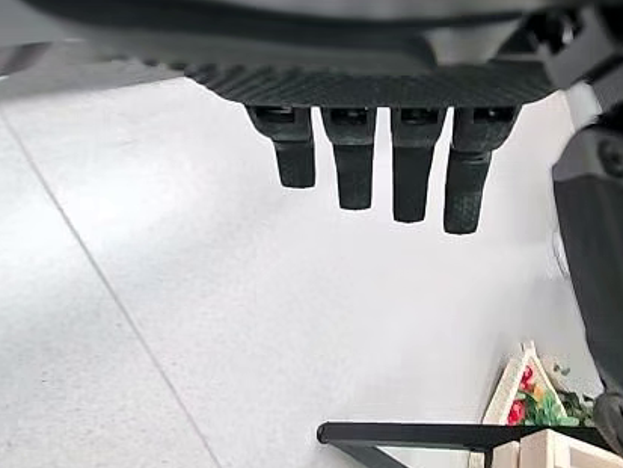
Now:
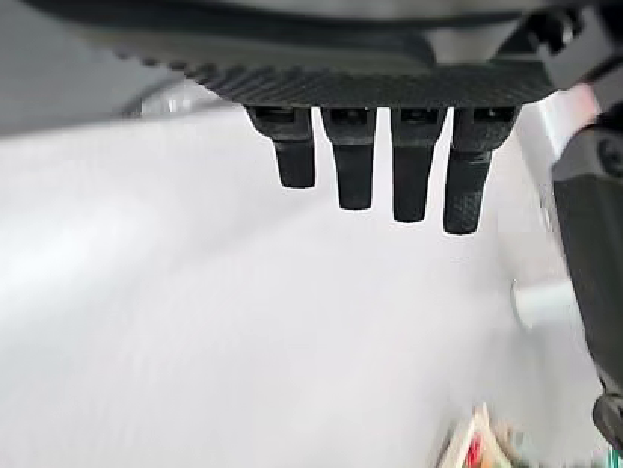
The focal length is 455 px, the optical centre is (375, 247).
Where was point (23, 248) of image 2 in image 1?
[169, 180]
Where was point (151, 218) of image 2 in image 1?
[258, 156]
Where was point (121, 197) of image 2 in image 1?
[234, 136]
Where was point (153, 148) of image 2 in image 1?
hidden
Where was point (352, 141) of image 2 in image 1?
on the gripper
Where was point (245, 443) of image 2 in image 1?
[342, 357]
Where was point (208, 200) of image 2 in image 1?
hidden
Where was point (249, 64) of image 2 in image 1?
on the gripper
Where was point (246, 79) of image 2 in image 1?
on the gripper
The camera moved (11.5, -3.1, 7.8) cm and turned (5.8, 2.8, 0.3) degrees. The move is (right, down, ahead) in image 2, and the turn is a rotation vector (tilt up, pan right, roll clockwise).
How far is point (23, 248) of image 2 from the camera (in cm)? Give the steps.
Same point in image 1: (169, 180)
Lens distortion: small
With the camera's turn undone = (169, 180) rotated by (-5.8, -2.8, -0.3) degrees = (144, 227)
Disparity in x = 144 - 23 = 121 px
Pixels from centre = 144 - 375 = -231 px
Depth = (focal length * move right - pixels from centre * move ahead) / disparity = (455 * 11.5 - (-231) * 7.8) / 121 = (5232.5 - (-1801.8)) / 121 = 7034.3 / 121 = 58.1 cm
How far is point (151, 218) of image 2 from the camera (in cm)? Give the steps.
Same point in image 1: (258, 156)
Lens distortion: small
With the camera's turn undone = (258, 156) rotated by (-5.8, -2.8, -0.3) degrees = (236, 203)
Disparity in x = 236 - 151 = 85 px
Pixels from centre = 236 - 375 = -139 px
Depth = (focal length * move right - pixels from centre * move ahead) / disparity = (455 * 11.5 - (-139) * 7.8) / 85 = (5232.5 - (-1084.2)) / 85 = 6316.7 / 85 = 74.3 cm
